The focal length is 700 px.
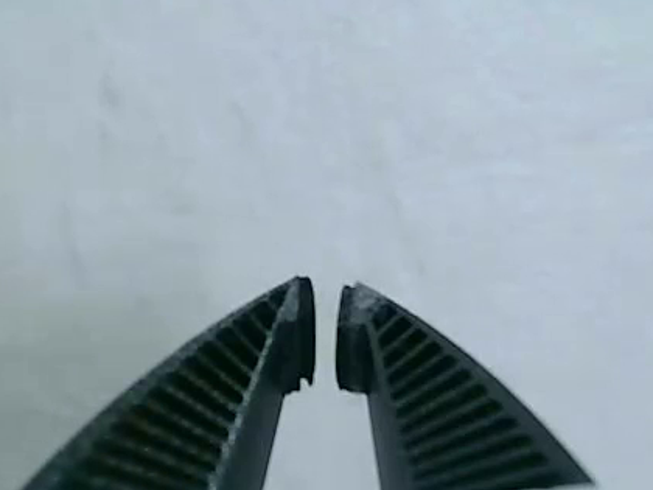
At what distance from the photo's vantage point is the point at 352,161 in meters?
0.206

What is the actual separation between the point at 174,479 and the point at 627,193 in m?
0.161

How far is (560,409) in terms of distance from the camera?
0.627 ft

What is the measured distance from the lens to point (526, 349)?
7.65 inches

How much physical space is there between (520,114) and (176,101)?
10.3 cm

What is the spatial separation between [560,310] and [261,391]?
0.376 ft

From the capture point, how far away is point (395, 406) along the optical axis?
102mm

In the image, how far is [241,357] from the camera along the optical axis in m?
0.117

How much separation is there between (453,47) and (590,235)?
0.069 metres

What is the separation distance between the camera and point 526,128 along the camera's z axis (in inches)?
8.17

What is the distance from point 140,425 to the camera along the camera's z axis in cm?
9.6

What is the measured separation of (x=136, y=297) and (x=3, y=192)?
5.0 centimetres

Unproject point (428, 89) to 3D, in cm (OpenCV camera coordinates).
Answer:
(3.1, -4.7, 21.0)

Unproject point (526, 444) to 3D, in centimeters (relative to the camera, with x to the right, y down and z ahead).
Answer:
(2.6, 2.6, 9.3)

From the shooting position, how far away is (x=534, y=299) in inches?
7.76

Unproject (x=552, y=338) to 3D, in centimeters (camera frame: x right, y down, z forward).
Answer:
(6.2, 2.5, 19.5)

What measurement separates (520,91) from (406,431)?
0.465 ft

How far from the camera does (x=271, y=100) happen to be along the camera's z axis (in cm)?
21.0
